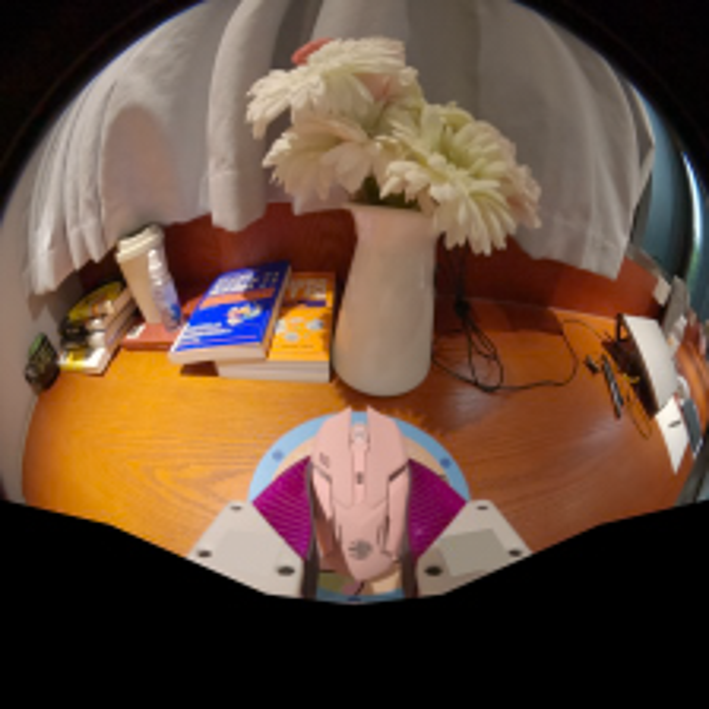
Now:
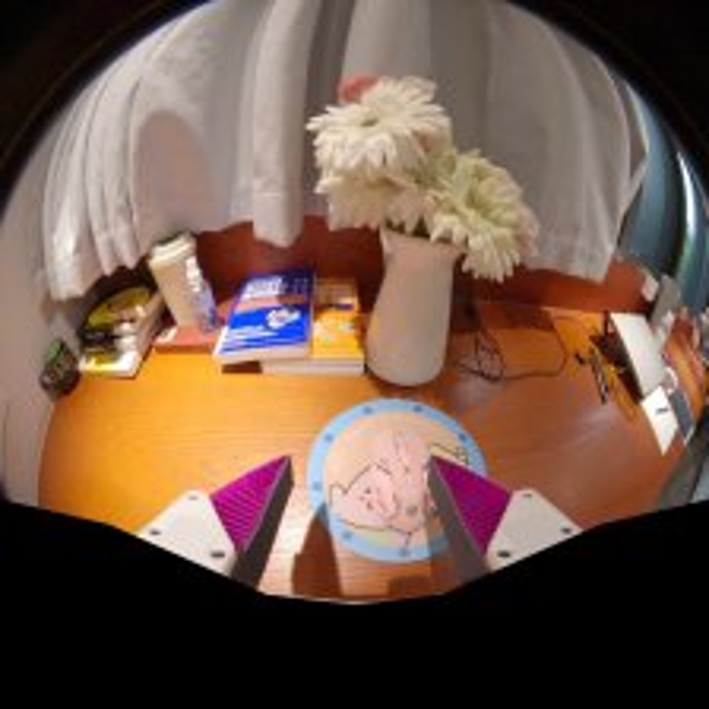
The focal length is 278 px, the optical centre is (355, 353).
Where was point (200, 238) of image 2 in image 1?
[169, 231]
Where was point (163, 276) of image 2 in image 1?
[128, 271]
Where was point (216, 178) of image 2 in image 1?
[183, 167]
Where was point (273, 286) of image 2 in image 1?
[243, 281]
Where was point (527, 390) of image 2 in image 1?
[529, 404]
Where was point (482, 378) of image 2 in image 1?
[476, 388]
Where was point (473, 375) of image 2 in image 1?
[465, 384]
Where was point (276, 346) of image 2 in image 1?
[229, 345]
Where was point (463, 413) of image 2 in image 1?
[449, 431]
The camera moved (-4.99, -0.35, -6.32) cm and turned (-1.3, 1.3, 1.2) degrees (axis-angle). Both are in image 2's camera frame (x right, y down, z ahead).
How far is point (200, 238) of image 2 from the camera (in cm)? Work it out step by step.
In image 1: (169, 231)
Lens distortion: too large to triangulate
Depth by eye ≈ 43.5 cm
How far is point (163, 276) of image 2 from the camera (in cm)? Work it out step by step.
In image 1: (128, 271)
Lens distortion: too large to triangulate
Depth by eye ≈ 35.1 cm
